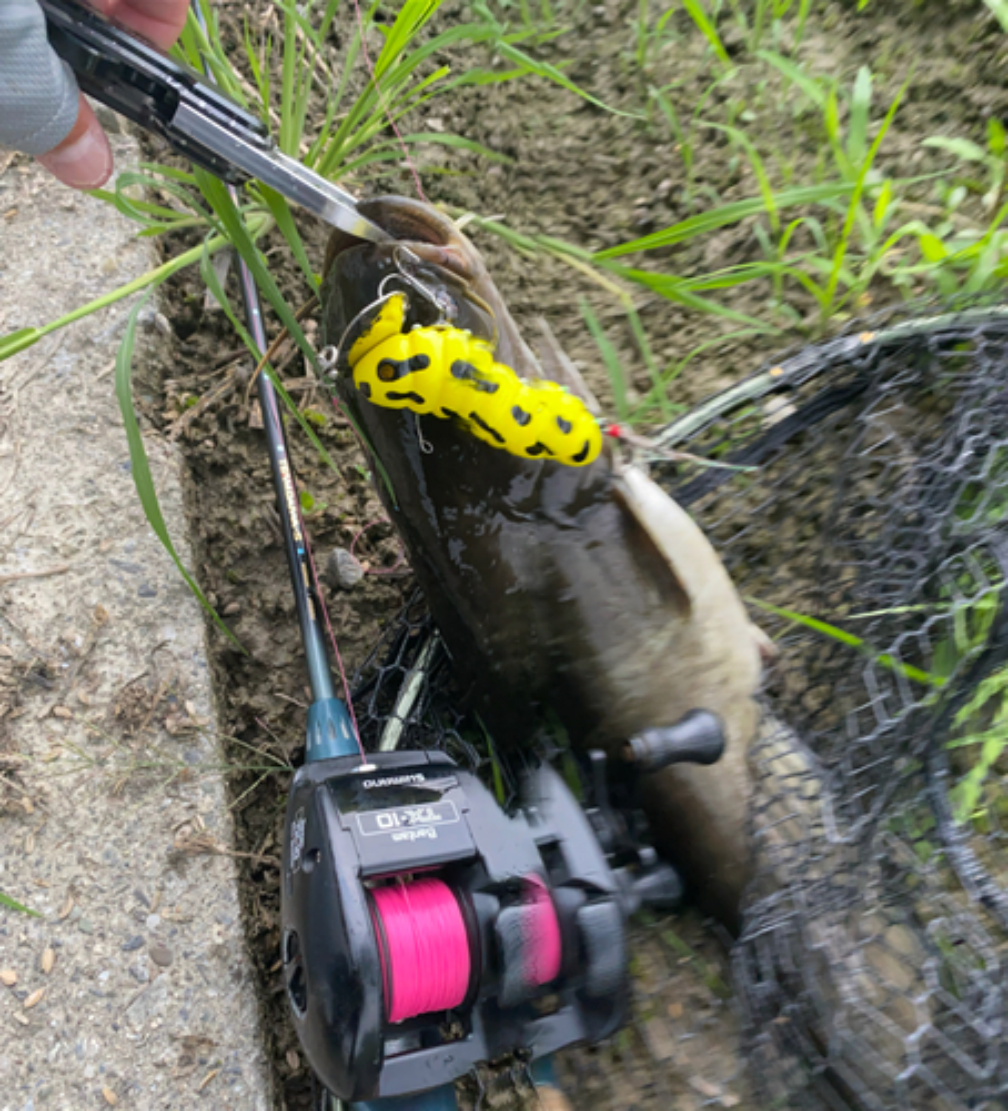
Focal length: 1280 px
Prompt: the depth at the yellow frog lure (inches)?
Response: 12.7 inches

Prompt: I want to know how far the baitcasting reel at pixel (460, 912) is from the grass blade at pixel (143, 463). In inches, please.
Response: 5.9 inches

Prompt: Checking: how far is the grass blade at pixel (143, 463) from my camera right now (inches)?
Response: 13.7 inches

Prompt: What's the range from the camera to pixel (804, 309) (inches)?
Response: 17.0 inches

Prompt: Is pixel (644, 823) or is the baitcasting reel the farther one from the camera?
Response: pixel (644, 823)

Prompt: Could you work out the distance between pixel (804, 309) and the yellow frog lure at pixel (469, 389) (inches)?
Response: 6.3 inches

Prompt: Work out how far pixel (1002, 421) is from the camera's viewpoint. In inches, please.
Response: 13.6 inches

